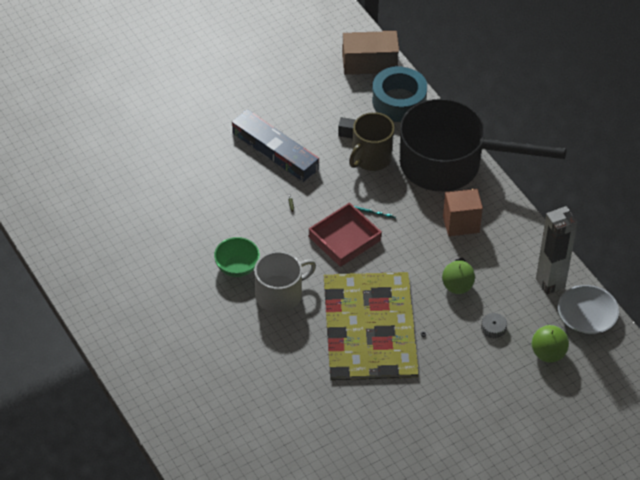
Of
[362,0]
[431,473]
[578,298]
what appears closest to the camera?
[431,473]

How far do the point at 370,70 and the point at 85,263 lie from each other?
76.5 centimetres

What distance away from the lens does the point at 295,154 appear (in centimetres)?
387.6

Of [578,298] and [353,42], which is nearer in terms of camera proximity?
[578,298]

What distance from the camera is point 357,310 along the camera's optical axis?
3.664 m

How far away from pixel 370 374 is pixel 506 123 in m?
1.813

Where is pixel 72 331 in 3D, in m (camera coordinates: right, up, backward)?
(-0.469, -0.173, -3.637)

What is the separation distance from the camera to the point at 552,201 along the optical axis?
5.069 m

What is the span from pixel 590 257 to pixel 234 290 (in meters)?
1.518

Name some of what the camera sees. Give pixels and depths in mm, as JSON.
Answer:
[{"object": "gear", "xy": [494, 325], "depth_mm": 3637}, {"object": "bowl", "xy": [588, 309], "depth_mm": 3682}]

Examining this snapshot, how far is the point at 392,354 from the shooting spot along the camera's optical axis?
3.600m

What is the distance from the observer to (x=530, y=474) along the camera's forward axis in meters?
3.452

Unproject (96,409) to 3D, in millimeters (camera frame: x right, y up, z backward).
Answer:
(-539, -409, -4636)

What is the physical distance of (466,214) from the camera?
3749mm

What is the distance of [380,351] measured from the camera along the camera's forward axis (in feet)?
11.825

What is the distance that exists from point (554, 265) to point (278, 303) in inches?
20.79

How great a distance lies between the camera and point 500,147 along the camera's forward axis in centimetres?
381.6

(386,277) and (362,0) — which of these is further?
(362,0)
